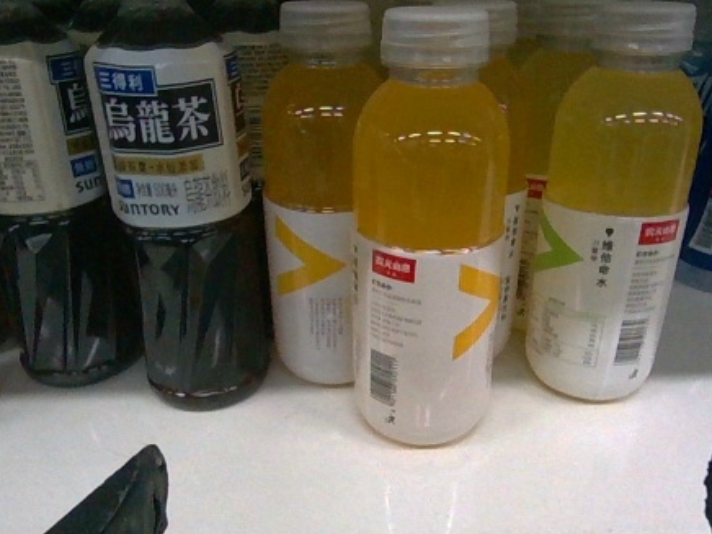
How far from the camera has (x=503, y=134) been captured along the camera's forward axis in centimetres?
25.2

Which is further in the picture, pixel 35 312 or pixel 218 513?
pixel 35 312

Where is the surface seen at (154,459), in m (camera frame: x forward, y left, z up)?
(0.093, 0.029, -0.028)

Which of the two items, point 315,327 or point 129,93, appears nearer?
point 129,93

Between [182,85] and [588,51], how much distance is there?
0.19 meters

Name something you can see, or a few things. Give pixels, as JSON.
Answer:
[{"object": "white shelf", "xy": [376, 503]}]

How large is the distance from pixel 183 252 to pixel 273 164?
0.181 feet

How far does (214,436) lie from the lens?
30.3 cm

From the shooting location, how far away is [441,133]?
9.47 inches

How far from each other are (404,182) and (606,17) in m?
0.12

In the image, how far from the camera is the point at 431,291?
0.25 meters

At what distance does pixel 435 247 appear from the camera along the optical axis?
9.77 inches

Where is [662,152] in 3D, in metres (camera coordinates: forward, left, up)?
(0.271, -0.127, 0.047)

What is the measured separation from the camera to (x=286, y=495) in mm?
269

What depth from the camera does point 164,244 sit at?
0.28 metres

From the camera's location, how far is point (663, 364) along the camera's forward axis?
13.91 inches
